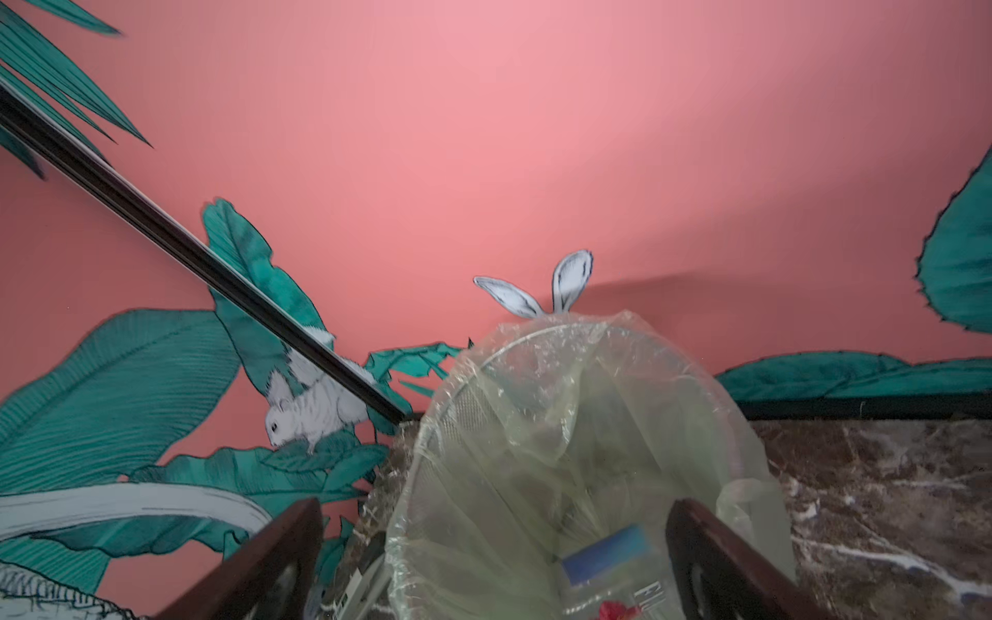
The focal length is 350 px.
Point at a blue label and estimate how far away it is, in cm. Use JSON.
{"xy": [625, 545], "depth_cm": 42.1}
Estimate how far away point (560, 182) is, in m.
0.355
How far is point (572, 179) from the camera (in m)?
0.349
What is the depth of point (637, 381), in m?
0.291
